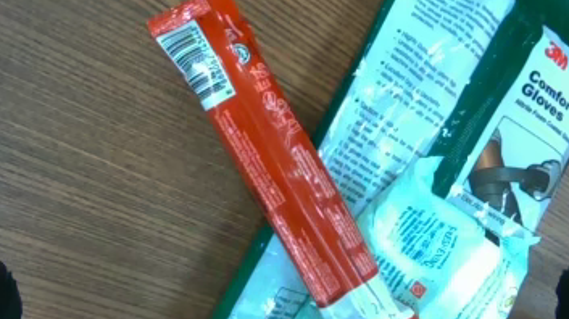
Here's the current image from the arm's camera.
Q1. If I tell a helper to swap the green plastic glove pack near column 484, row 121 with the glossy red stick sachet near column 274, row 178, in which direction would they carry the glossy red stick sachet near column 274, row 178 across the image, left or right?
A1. right

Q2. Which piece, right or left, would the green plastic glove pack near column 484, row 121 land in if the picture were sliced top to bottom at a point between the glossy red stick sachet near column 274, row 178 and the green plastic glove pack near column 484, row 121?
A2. right

